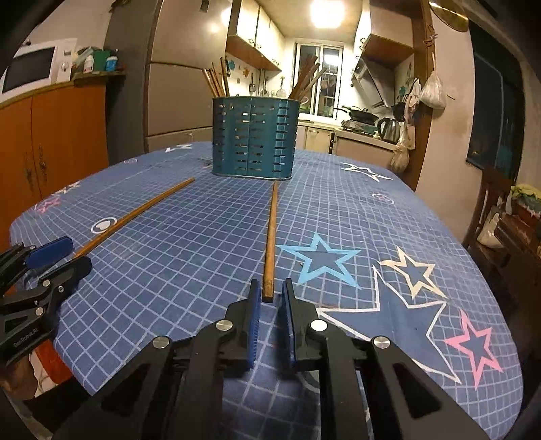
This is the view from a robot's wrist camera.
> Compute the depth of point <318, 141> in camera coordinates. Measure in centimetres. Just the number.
266.1
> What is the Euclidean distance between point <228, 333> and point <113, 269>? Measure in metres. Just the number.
0.129
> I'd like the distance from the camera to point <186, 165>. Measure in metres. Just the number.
0.415
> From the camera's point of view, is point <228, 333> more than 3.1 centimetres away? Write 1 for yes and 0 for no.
1
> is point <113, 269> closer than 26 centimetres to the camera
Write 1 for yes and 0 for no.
1
